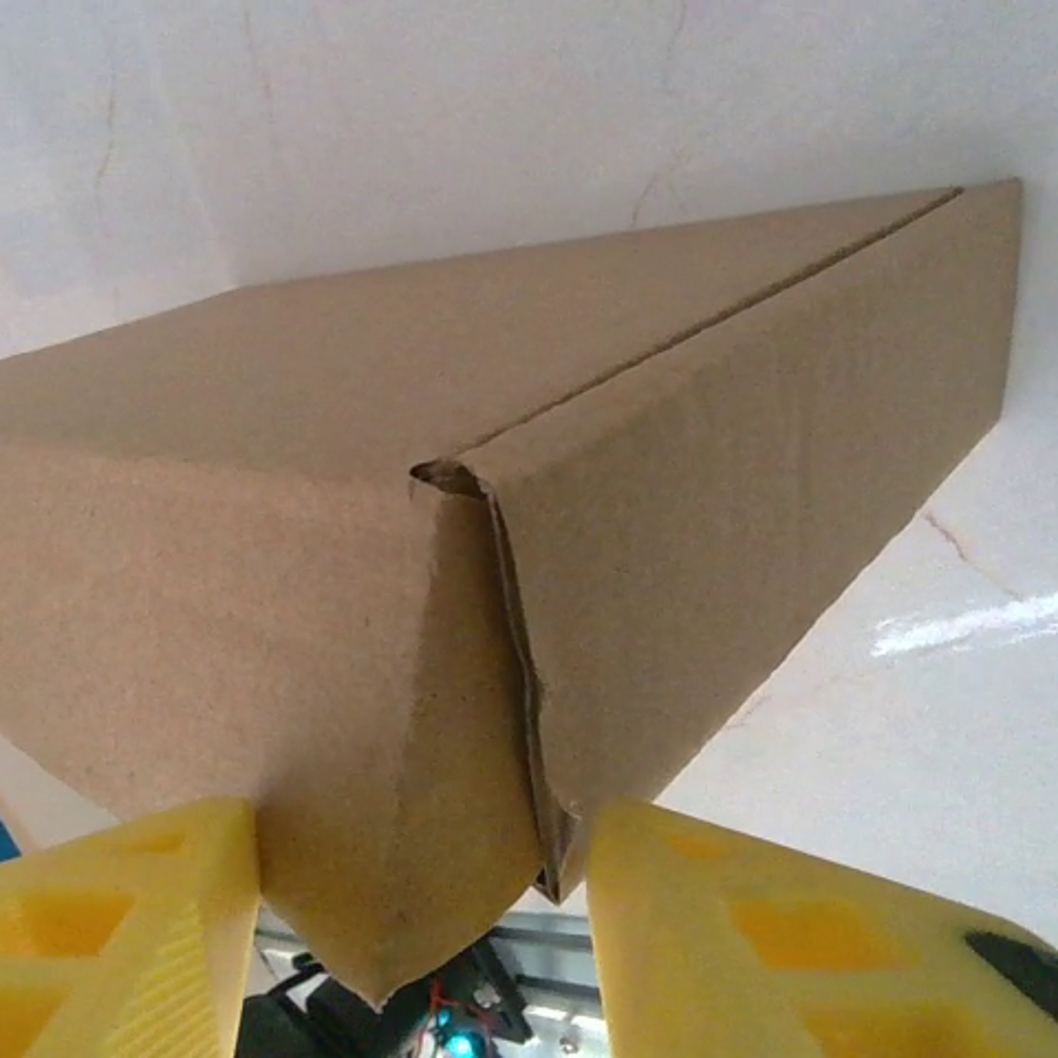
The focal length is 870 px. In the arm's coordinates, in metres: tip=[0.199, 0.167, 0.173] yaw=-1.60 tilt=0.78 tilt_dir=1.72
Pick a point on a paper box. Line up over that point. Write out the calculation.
Paper box: at (265, 508)
Going straight down, the gripper lands at: (943, 386)
Offset right in the image ≈ -0.024 m
Offset up in the image ≈ 0.031 m, after correcting for the viewing angle (in raw pixels, the point is below the landing spot)
Image right, in the arm's axes = (cos(yaw), sin(yaw)) = (cos(-1.60), sin(-1.60)) = (-0.029, -1.000)
Image up, in the arm's axes = (-sin(yaw), cos(yaw)) = (1.000, -0.029)
Move = offset right × image right + offset up × image up = -0.024 × (-0.029, -1.000) + 0.031 × (1.000, -0.029) = (0.032, 0.023) m
Goal = tip + move = (0.199, 0.167) + (0.032, 0.023) = (0.231, 0.190) m
Distance to move = √(0.032² + 0.023²) = 0.039 m
Lined up already (within 0.02 m)? 0.039 ≥ 0.02, so no
